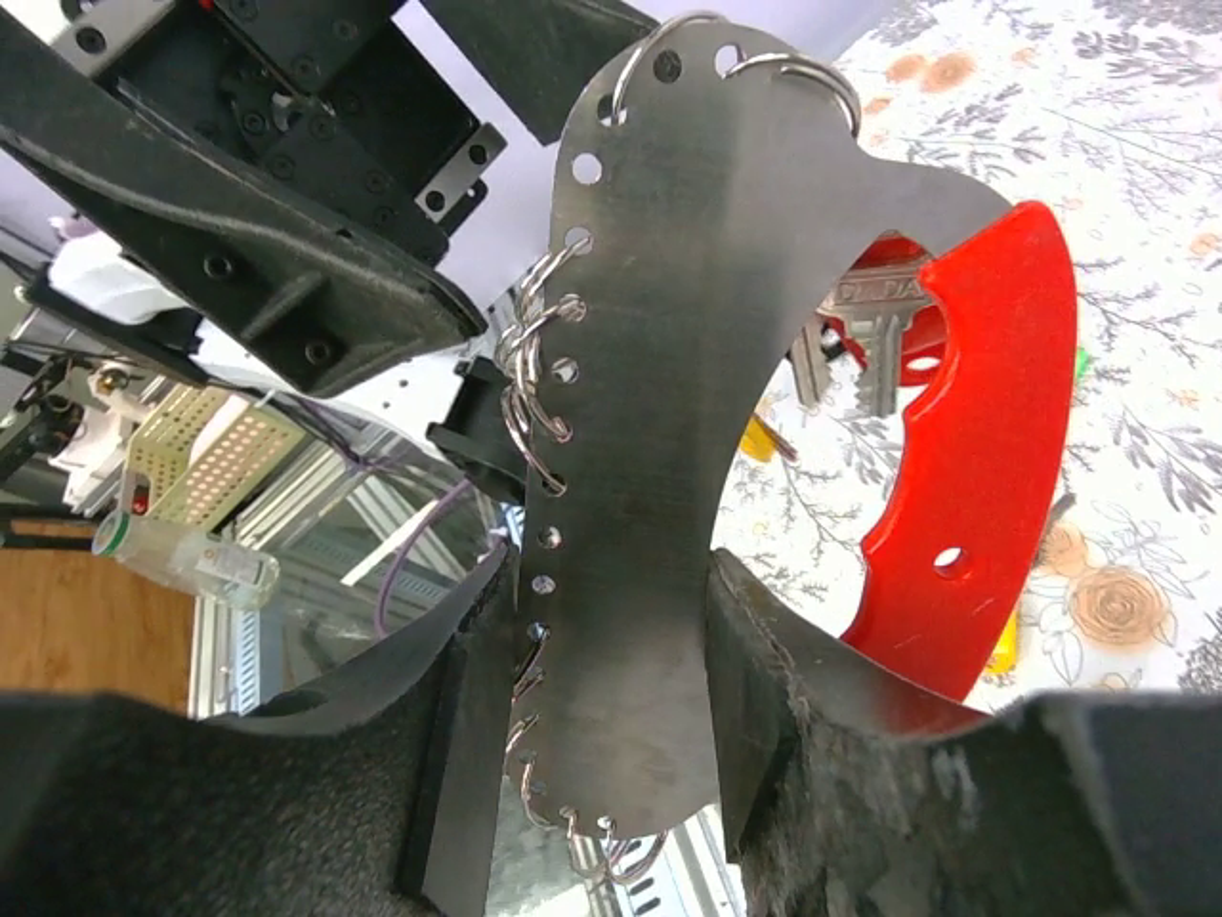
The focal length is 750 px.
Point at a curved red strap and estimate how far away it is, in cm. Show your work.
Location: (986, 428)
Edge pixels: (906, 432), (1058, 464)
Apparent size = sqrt((1058 - 906)**2 + (464 - 432)**2) = 155 px
Real size ~ 2.5 cm
Depth = focal length * real size / apparent size = 750 * 2.5 / 155 = 12.1 cm
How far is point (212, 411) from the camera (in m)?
1.05
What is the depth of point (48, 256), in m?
0.61
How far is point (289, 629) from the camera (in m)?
0.78
